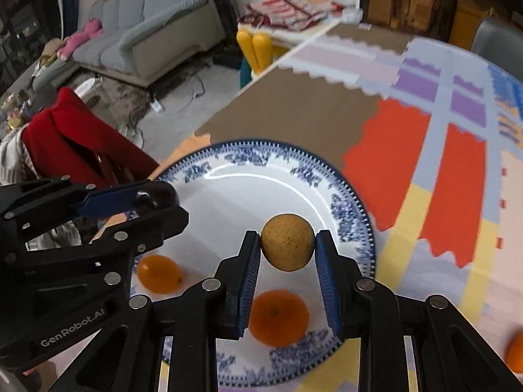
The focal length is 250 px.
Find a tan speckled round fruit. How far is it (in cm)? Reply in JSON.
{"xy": [288, 247], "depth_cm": 10.9}
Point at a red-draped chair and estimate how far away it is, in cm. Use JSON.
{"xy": [74, 140], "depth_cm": 29.0}
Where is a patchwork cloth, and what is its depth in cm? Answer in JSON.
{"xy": [465, 176], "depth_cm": 21.7}
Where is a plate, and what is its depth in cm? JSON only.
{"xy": [243, 152], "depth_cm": 24.1}
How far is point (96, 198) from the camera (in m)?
0.119
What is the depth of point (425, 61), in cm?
36.0
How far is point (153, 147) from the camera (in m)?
1.318
